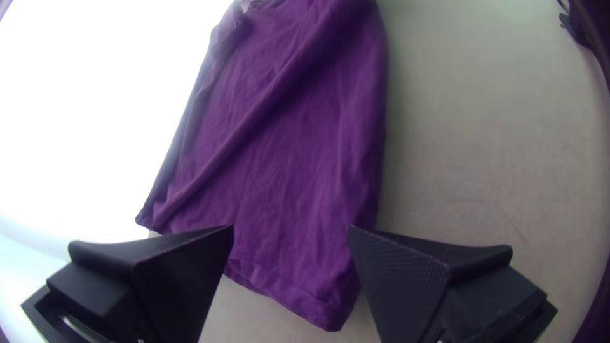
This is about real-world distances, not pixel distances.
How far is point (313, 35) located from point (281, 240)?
201 mm

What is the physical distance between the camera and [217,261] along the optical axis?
0.090m

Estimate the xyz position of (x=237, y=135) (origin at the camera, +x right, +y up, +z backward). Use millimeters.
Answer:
(-60, 46, -244)

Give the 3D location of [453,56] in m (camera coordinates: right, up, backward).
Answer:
(0.131, 0.095, -0.119)

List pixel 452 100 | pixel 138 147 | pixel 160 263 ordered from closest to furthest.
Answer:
pixel 160 263 < pixel 452 100 < pixel 138 147

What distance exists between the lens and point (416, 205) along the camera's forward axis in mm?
118

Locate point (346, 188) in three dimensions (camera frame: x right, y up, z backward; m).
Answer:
(0.037, -0.008, -0.138)

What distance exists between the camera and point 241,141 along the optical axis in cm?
24.5

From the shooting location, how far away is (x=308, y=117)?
19.1 centimetres

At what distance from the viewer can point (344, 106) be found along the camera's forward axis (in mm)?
166

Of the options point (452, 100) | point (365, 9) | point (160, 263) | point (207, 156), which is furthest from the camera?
point (207, 156)

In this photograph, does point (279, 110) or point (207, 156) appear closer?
point (279, 110)

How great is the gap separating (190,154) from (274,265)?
271mm

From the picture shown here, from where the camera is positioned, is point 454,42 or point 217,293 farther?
point 217,293

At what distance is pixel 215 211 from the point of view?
24.9 centimetres

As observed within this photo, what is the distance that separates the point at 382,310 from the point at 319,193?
0.329 feet

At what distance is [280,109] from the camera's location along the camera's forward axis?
21.7cm

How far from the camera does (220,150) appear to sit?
9.97 inches

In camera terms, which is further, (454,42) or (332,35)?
(332,35)

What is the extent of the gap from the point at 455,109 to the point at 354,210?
0.101 m

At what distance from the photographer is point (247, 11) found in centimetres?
38.9

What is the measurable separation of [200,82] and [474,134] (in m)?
0.536

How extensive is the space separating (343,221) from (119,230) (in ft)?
1.999
